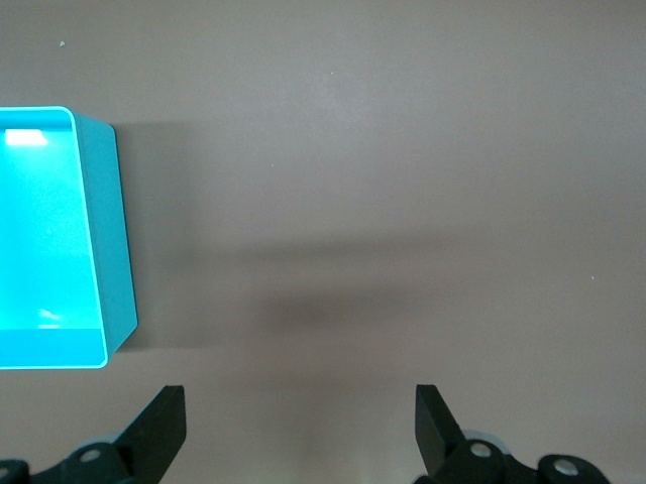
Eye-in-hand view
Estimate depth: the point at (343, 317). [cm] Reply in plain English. The point at (343, 317) sits 58.9 centimetres from the camera.
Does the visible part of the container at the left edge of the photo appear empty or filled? It appears empty.
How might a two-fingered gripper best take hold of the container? Pinch one side wall at the rim.
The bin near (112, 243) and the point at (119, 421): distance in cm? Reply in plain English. Between the bin near (112, 243) and the point at (119, 421), the distance is 31.9 centimetres.
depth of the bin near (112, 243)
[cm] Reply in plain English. The photo places the bin near (112, 243) at a depth of 51.7 centimetres.
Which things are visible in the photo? A blue bin, two black gripper fingers and a grey surface.
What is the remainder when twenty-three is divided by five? The remainder is three.
